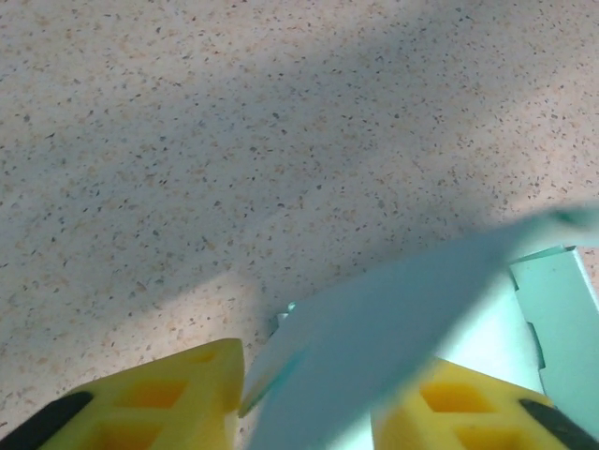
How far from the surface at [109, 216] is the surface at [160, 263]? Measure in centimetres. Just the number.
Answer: 3.8
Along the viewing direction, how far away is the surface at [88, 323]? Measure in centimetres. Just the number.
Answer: 17.9
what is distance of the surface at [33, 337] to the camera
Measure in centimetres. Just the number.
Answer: 17.4
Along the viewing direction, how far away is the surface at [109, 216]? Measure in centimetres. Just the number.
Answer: 19.3
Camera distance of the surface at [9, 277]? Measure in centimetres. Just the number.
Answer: 17.8
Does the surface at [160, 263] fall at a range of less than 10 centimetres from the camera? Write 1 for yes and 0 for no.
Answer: 0
